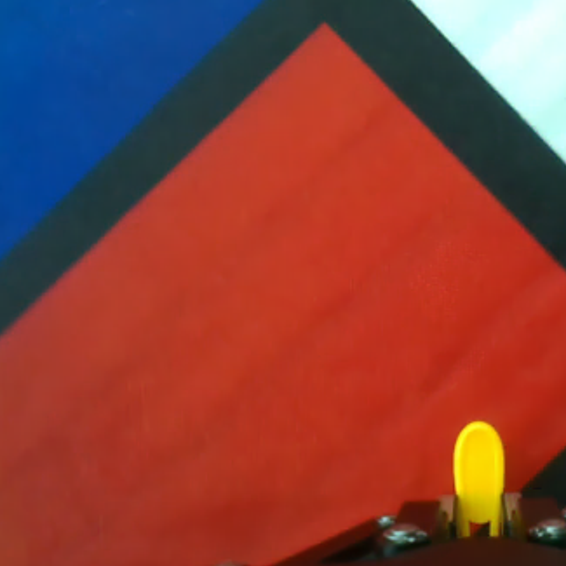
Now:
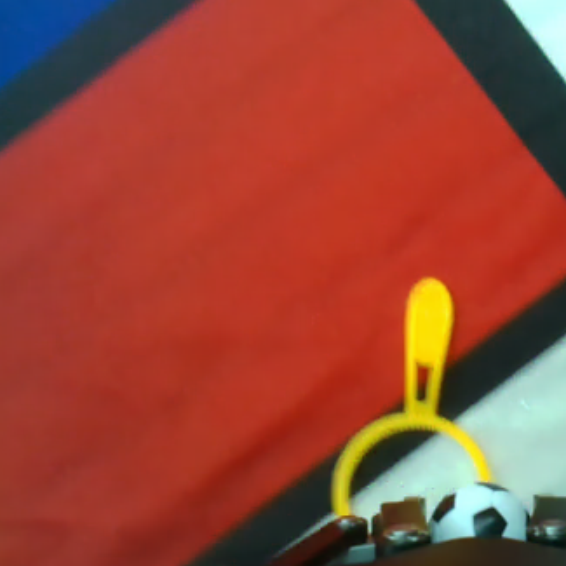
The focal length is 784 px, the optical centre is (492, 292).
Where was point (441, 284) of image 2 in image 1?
[486, 425]
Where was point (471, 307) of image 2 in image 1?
[521, 442]
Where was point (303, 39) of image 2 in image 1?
[309, 177]
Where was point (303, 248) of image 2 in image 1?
[331, 400]
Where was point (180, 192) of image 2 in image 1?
[193, 355]
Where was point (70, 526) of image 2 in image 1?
out of view
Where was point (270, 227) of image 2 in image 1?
[293, 381]
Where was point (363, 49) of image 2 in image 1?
[373, 181]
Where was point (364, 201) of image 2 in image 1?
[392, 341]
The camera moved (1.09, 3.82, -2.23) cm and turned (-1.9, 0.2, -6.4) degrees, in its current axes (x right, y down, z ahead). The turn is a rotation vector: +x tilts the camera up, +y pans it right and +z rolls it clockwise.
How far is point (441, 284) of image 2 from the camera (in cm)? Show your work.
Match in image 1: (486, 425)
Lens distortion: small
Without the rotation = (486, 425) rotated by (1.9, -0.2, 6.4) degrees = (470, 397)
Parallax in y = 397 - 284 = 113 px
Pixels from centre = 397 - 292 = 105 px
Depth = (focal length * move down - pixels from centre * move ahead) / parallax = (784 * 3.82 - 105 * (-2.23)) / 113 = (2994.88 - (-234.15)) / 113 = 3229.03 / 113 = 28.6 cm
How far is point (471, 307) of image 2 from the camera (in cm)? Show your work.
Match in image 1: (521, 442)
Lens distortion: small
Without the rotation = (521, 442) rotated by (1.9, -0.2, 6.4) degrees = (503, 417)
Parallax in y = 417 - 307 = 110 px
Pixels from centre = 417 - 292 = 125 px
Depth = (focal length * move down - pixels from centre * move ahead) / parallax = (784 * 3.82 - 125 * (-2.23)) / 110 = (2994.88 - (-278.75)) / 110 = 3273.63 / 110 = 29.8 cm
